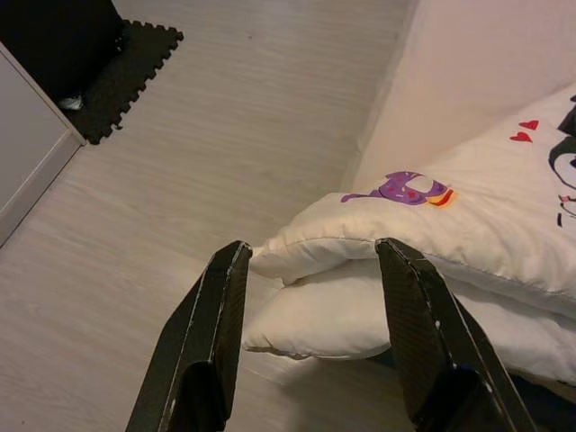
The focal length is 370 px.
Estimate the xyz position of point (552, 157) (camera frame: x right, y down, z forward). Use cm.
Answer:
(27.8, -6.5, 39.3)

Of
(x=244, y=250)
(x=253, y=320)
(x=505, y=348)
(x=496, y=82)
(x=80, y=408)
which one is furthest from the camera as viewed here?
(x=80, y=408)

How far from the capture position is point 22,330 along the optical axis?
905 millimetres

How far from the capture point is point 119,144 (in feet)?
3.802

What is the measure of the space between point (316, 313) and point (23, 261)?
976 mm

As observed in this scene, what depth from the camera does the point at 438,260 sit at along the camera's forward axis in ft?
1.034

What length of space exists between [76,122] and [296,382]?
3.435 feet

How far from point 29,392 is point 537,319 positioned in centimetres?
101.3

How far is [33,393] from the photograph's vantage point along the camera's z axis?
84.2cm

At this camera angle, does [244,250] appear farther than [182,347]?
Yes

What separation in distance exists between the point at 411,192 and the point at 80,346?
86.7 centimetres

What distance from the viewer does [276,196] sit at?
1.005 metres

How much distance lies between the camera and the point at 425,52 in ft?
2.102

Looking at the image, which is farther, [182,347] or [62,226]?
[62,226]

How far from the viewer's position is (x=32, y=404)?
2.734 ft

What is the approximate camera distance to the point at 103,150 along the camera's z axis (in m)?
1.152

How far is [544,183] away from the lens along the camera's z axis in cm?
36.9

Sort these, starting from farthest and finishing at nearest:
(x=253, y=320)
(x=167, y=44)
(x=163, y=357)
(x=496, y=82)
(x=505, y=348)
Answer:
(x=167, y=44)
(x=496, y=82)
(x=253, y=320)
(x=505, y=348)
(x=163, y=357)

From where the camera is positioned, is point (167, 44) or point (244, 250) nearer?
point (244, 250)

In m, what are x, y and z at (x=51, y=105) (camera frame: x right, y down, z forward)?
(-0.667, -0.313, 1.026)

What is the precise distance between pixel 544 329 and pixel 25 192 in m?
1.213

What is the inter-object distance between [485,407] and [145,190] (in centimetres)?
110.1

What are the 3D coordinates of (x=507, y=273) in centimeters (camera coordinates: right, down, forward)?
(18.1, 4.6, 30.9)
